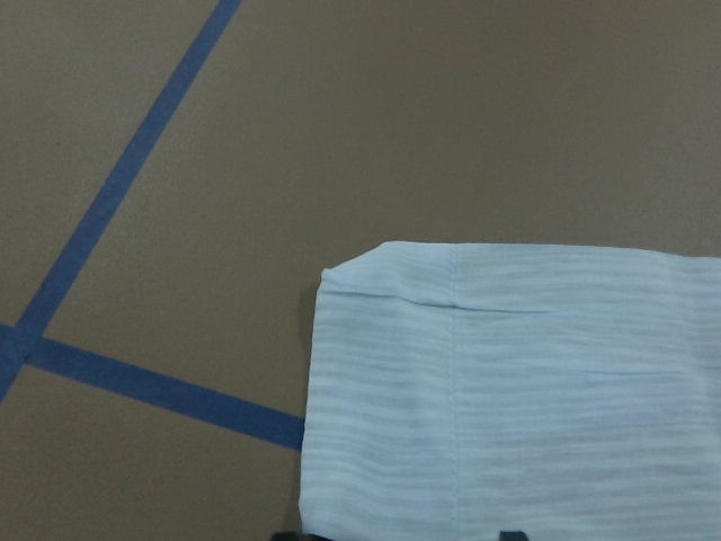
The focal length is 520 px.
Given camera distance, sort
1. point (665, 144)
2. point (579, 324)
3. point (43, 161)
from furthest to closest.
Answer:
point (665, 144) > point (43, 161) > point (579, 324)

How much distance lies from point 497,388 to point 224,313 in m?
0.096

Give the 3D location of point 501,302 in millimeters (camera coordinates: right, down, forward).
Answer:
(50, 10, 186)

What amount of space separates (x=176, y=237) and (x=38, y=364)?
2.44 inches

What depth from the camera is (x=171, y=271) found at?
0.618 feet

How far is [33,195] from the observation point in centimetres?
20.0

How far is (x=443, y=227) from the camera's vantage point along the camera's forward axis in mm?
203

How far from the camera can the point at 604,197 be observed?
213mm

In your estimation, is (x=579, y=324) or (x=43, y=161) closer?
(x=579, y=324)

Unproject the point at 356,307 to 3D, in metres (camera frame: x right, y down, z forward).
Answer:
(-0.002, 0.012, 0.181)

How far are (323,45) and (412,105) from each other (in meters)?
0.053

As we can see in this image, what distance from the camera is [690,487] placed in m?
0.161

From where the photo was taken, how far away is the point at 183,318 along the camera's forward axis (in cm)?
18.1

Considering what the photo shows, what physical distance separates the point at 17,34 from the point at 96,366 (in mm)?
169

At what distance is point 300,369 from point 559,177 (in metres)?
0.131

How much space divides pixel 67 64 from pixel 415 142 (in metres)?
0.157

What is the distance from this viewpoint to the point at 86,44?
0.236 meters

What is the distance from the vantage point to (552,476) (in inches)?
6.31

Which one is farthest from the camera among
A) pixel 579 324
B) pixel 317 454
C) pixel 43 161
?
pixel 43 161

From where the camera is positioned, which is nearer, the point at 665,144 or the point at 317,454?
the point at 317,454

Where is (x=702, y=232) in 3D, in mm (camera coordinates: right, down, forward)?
(135, -16, 208)

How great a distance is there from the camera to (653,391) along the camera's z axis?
6.87 inches

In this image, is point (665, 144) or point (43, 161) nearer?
point (43, 161)
